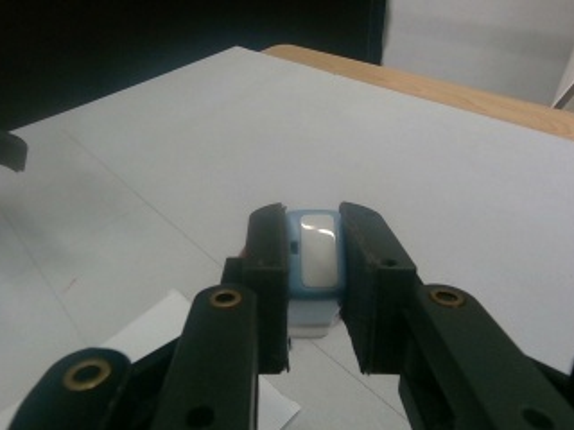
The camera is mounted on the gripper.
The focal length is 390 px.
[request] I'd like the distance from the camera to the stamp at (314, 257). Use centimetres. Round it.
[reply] about 9 centimetres
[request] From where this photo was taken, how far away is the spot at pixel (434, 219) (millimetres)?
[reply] about 281 millimetres
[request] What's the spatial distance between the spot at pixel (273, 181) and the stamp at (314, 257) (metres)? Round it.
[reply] about 0.24 metres
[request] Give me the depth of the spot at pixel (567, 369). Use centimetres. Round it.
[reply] about 19 centimetres
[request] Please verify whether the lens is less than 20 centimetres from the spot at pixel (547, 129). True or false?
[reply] false
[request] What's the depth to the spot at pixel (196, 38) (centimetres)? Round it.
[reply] about 98 centimetres
